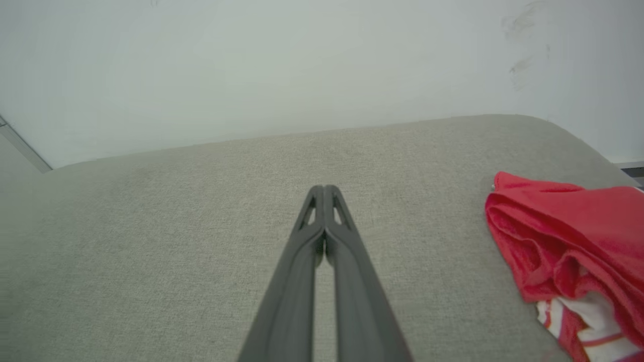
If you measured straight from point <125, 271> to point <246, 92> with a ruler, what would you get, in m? The distance separating point <125, 271> and point <246, 92> is roughly 0.463 meters.
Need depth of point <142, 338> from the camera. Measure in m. The camera is separated from point <142, 338> by 0.206 meters.
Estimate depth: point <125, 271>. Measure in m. From the lens, point <125, 271> is about 0.258 meters away.
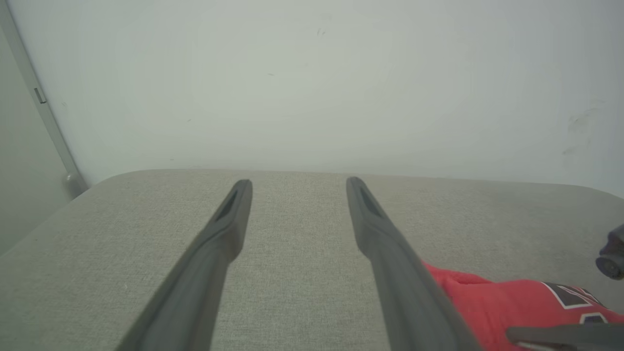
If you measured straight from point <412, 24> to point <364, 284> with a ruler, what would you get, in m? The distance separating point <412, 24> and point <364, 284> is roughly 0.525 meters.
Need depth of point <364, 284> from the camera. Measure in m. The camera is separated from point <364, 284> by 0.255 meters.
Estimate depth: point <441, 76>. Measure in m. From the lens, point <441, 76> is about 0.558 meters away.
